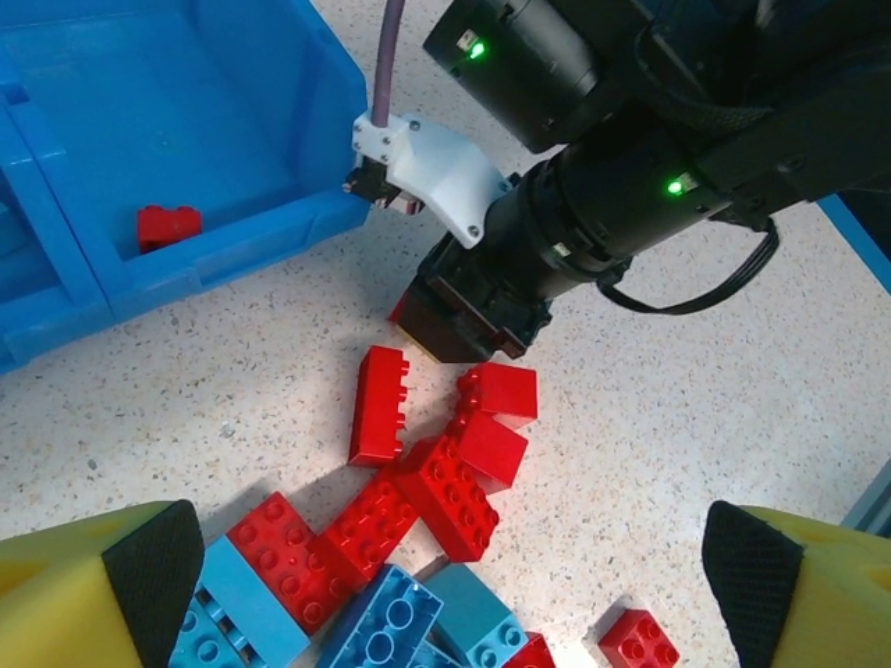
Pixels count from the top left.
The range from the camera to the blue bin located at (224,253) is 28.3 cm.
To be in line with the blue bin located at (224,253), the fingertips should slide 12.1 cm left.
